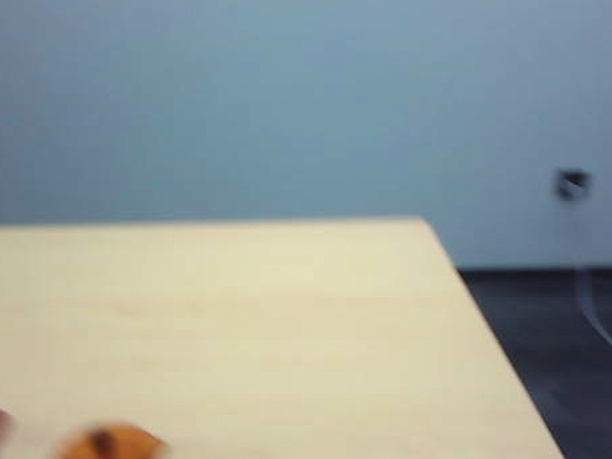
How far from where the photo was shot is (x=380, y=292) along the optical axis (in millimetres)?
628

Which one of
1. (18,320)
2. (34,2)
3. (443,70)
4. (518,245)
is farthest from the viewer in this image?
(518,245)

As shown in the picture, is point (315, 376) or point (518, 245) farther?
point (518, 245)

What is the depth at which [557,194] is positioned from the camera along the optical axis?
196.4 centimetres

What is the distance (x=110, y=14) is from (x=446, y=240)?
119.2cm

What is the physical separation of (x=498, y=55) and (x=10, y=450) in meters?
1.647

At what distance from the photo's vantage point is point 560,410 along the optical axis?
5.036 ft

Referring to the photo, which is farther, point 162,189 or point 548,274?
point 548,274

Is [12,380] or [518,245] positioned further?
[518,245]

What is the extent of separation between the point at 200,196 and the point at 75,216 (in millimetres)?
379

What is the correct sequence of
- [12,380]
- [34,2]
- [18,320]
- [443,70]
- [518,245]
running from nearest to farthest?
[12,380]
[18,320]
[34,2]
[443,70]
[518,245]

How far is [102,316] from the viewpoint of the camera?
0.579 m

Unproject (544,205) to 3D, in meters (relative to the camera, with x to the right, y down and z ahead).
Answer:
(0.760, -0.076, 1.977)

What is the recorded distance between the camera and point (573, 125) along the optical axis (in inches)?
73.51

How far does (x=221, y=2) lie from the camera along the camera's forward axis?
1.583 metres

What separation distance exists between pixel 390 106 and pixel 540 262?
2.536 ft

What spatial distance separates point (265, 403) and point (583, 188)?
172.5 centimetres

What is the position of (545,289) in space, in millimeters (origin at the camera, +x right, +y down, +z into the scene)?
(801, 203, 2061)

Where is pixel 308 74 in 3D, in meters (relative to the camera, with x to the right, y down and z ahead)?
(0.007, -0.428, 1.701)

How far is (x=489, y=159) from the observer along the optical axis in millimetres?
1879

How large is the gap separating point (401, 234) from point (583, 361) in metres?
1.220

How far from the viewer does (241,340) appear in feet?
1.796

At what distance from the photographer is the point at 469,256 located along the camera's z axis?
202.1cm
